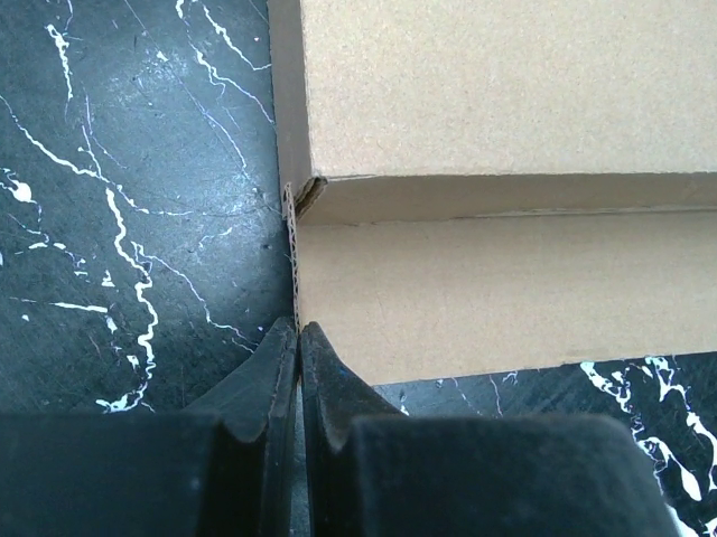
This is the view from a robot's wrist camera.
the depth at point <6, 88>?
roughly 15.5 cm

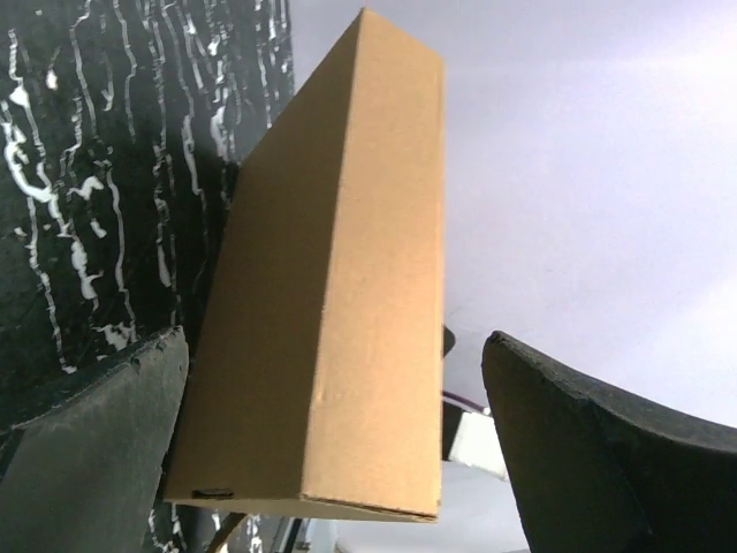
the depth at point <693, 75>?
roughly 56.7 cm

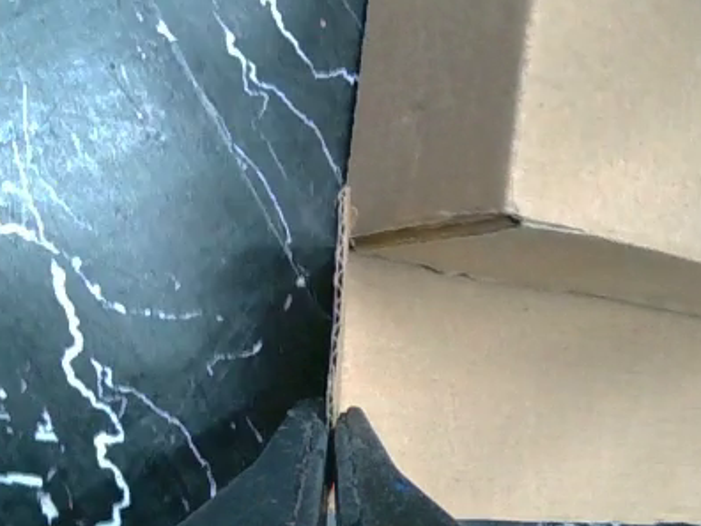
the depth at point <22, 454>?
roughly 14.5 cm

